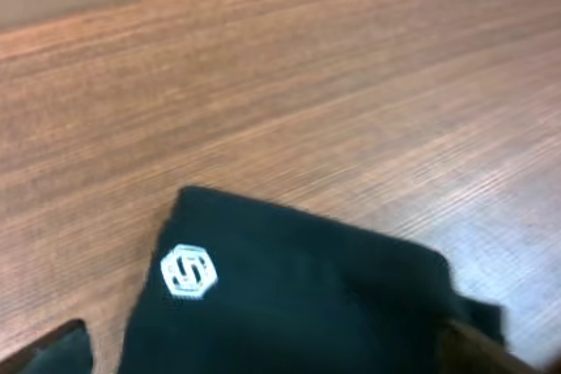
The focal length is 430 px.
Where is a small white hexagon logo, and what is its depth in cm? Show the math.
Pixel: (191, 272)
Opposite edges: (175, 245), (201, 297)
Apparent size = √((201 - 175)² + (297 - 245)²) = 58 px
Actual size ≈ 2.1 cm
Distance = focal length · actual size / apparent size = 430 · 2.1 / 58 = 15.6 cm
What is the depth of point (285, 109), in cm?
20.8
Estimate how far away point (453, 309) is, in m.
0.167
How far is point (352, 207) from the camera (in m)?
0.192
